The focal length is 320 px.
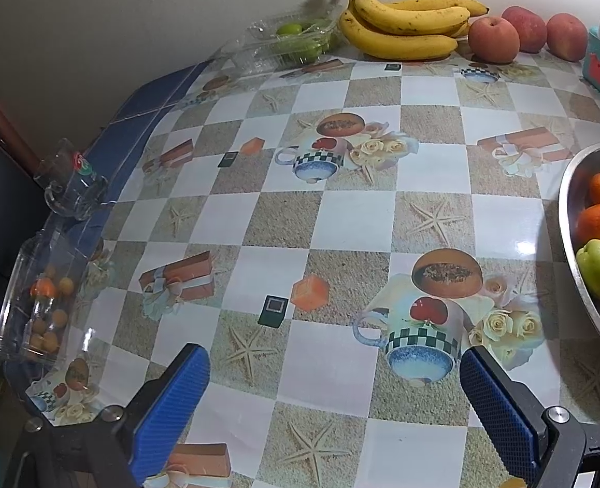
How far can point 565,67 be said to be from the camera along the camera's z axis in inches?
11.14

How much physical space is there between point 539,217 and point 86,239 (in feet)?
1.790

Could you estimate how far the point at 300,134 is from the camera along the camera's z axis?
34.4cm

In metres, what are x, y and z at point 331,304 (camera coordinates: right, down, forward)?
(0.023, 0.045, 0.231)

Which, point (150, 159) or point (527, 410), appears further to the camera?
point (150, 159)

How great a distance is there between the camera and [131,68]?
0.627 metres

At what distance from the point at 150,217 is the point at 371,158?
26.6 centimetres

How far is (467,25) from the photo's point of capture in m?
0.329

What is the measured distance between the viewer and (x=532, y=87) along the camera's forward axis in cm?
27.7

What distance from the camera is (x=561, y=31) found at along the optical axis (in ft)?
0.860

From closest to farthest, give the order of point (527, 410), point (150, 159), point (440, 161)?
1. point (527, 410)
2. point (440, 161)
3. point (150, 159)

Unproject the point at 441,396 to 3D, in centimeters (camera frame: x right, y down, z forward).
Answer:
(9.0, 9.8, 17.3)

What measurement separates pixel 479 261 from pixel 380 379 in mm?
114

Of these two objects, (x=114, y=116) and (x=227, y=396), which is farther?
(x=114, y=116)

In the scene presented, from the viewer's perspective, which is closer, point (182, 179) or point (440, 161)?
point (440, 161)

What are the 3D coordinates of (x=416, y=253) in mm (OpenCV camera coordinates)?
(88, 7, 229)

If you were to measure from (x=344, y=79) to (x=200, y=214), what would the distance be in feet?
0.818

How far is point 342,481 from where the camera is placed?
6.39 inches

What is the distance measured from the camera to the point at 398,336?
0.202 metres

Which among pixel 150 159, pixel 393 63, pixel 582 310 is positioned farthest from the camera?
pixel 150 159

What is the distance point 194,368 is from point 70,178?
0.456 metres

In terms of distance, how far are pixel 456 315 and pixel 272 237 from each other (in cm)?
16.6

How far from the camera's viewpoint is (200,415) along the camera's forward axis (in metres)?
0.216
